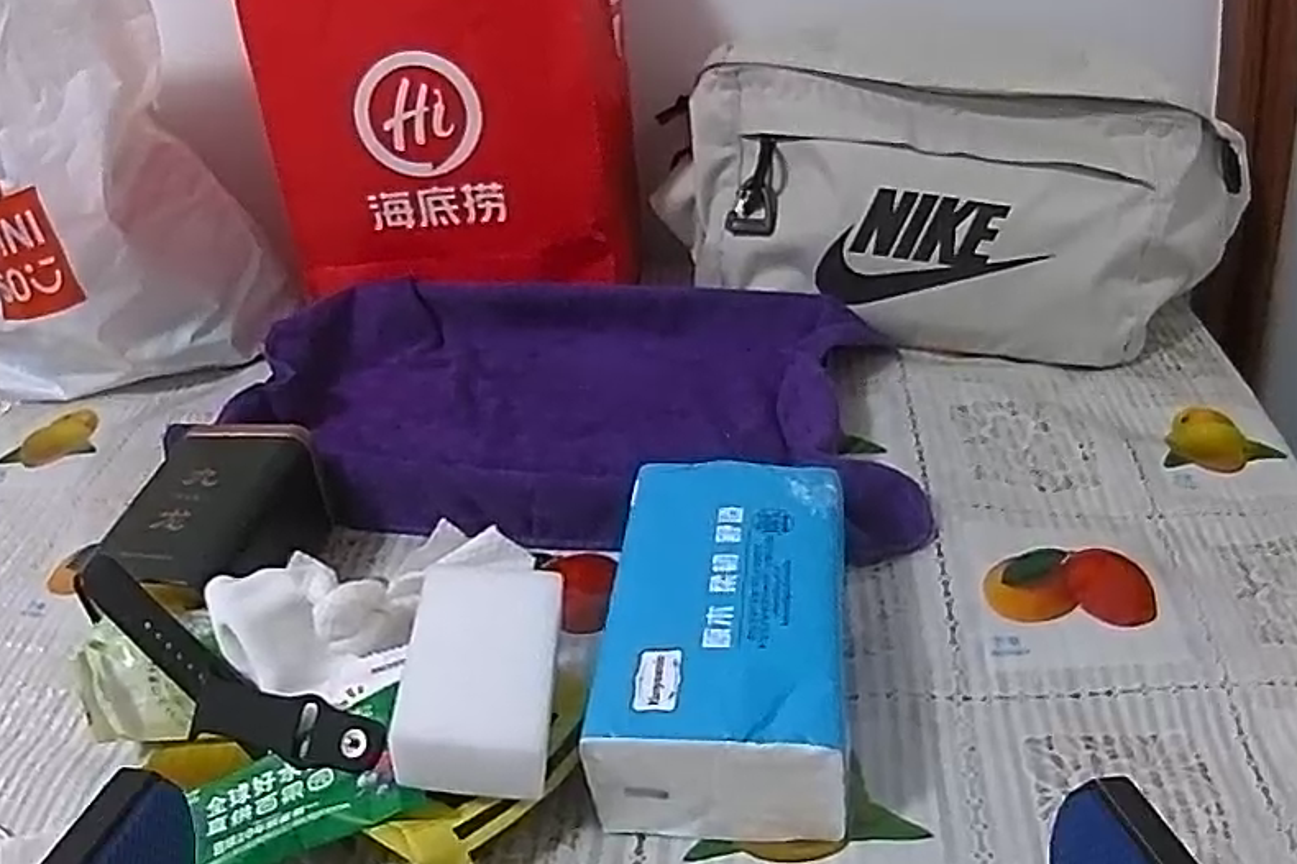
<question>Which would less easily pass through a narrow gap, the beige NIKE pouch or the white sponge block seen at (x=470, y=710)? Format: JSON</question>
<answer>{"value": "the beige NIKE pouch"}</answer>
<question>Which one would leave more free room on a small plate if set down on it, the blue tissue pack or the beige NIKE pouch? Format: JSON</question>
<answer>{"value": "the blue tissue pack"}</answer>
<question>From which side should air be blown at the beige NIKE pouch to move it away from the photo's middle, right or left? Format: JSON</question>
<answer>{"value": "left"}</answer>
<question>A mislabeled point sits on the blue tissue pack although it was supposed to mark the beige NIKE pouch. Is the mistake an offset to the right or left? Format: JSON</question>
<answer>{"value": "left"}</answer>
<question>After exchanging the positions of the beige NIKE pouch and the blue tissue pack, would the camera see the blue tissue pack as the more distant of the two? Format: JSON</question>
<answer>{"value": "yes"}</answer>
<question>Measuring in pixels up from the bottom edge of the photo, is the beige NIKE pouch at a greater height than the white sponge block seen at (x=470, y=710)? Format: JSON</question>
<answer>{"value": "yes"}</answer>
